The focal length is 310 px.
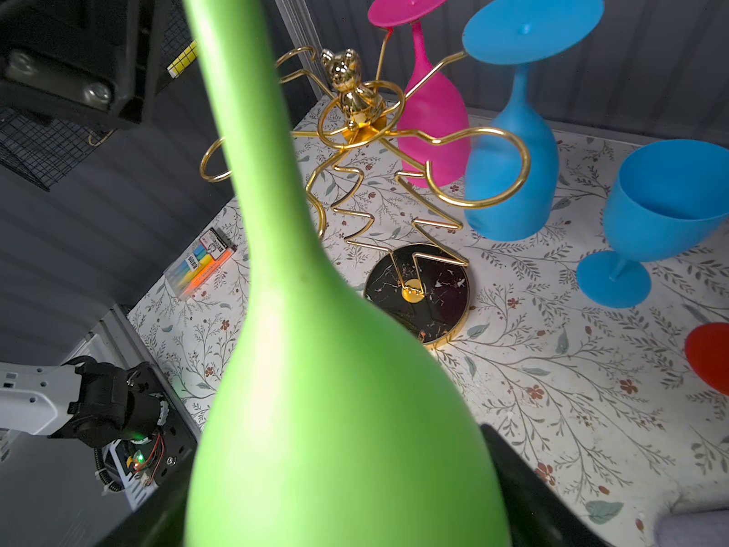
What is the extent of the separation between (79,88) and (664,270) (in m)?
0.547

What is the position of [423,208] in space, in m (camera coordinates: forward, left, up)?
(0.536, -0.101, 0.106)

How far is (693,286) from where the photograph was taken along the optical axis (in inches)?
14.44

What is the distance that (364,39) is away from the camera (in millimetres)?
673

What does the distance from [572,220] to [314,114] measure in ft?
2.055

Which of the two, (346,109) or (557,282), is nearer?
(346,109)

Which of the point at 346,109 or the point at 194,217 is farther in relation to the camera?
the point at 194,217

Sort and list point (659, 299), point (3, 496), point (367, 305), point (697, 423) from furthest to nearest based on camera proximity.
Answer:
point (3, 496) > point (659, 299) > point (697, 423) > point (367, 305)

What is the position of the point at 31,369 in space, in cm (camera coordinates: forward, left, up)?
(35.2, 39.6, -10.7)

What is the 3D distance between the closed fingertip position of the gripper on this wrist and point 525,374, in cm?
34.8

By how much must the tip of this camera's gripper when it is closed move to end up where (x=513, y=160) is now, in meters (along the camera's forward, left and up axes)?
(0.151, -0.123, 0.133)

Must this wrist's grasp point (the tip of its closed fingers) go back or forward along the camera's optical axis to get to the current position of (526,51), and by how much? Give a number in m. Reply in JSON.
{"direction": "forward", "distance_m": 0.084}

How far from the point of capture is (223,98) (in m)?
0.047

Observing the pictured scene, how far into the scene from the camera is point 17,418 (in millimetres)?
340

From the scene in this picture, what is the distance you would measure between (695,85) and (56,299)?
3.605 ft

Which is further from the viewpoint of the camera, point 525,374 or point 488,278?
point 488,278

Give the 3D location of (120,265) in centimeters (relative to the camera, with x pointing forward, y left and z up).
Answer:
(65.1, 53.1, 1.6)

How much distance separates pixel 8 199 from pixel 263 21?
2.368 ft

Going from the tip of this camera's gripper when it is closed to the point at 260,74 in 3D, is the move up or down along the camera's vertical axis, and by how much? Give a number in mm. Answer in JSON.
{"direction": "up", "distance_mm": 78}

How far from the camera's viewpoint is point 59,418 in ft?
1.188

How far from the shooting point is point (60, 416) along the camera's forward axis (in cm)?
36.1

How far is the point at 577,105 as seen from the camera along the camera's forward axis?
1.705 feet

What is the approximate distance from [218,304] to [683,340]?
2.185 ft

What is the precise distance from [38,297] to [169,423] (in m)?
0.368

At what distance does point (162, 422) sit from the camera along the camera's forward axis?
0.484m

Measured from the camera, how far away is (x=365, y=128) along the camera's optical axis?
0.731 feet

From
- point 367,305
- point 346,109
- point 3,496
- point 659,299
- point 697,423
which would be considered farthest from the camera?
point 3,496
